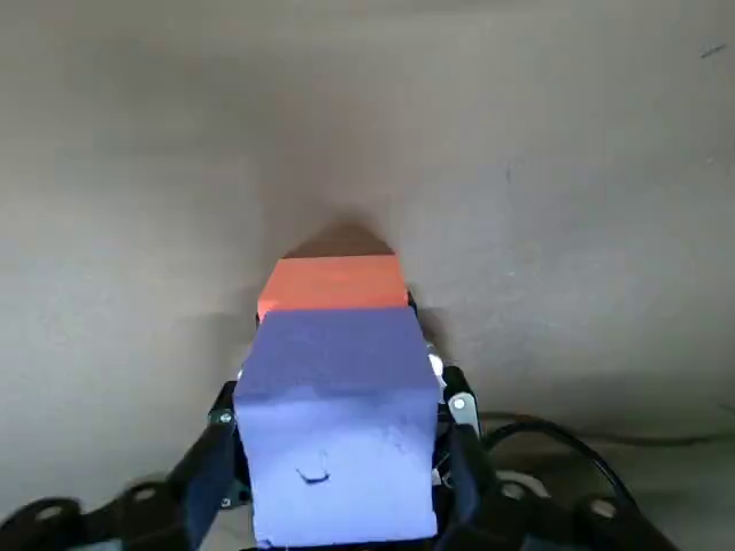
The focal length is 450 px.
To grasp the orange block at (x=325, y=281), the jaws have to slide left.
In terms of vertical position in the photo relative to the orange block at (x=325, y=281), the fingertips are further down.
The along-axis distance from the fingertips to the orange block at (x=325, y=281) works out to 50 mm.
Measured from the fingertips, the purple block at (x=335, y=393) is 41 mm away.
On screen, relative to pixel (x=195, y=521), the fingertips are higher.
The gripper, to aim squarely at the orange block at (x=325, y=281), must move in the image up.
